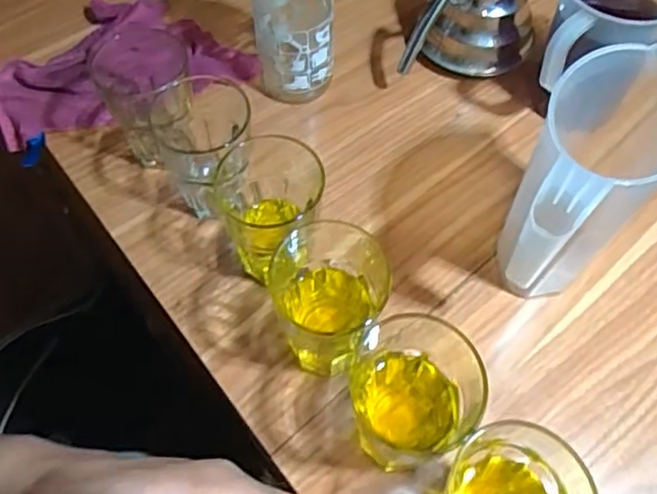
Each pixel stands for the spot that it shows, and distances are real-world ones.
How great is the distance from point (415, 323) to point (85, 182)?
0.363m

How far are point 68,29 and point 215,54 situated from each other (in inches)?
8.00

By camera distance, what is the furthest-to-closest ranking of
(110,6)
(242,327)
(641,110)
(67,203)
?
(67,203) → (110,6) → (641,110) → (242,327)

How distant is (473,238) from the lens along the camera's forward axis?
616 mm

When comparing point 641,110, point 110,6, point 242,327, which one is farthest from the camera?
point 110,6

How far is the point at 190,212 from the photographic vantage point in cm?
62.8

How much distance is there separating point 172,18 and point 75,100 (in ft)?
0.537

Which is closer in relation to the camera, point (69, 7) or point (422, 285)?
point (422, 285)

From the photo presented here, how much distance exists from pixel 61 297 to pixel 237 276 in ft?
3.673

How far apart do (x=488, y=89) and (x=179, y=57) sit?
369 mm

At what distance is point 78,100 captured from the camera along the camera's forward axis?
26.89 inches

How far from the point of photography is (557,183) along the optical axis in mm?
399

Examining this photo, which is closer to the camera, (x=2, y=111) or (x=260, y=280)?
(x=260, y=280)

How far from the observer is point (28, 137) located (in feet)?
2.218

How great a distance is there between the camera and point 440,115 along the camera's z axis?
27.22 inches

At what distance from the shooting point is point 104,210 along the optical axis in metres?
0.627

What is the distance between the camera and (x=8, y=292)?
4.974ft

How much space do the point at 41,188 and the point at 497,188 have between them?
1.064m

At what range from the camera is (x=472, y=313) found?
1.905 feet

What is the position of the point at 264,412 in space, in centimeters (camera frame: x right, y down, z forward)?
(-5.2, 13.0, 54.0)

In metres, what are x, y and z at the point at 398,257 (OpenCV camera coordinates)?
(0.067, 0.006, 0.602)

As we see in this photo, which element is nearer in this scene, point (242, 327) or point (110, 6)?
point (242, 327)

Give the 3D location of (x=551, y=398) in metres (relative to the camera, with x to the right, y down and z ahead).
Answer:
(0.188, 0.122, 0.548)
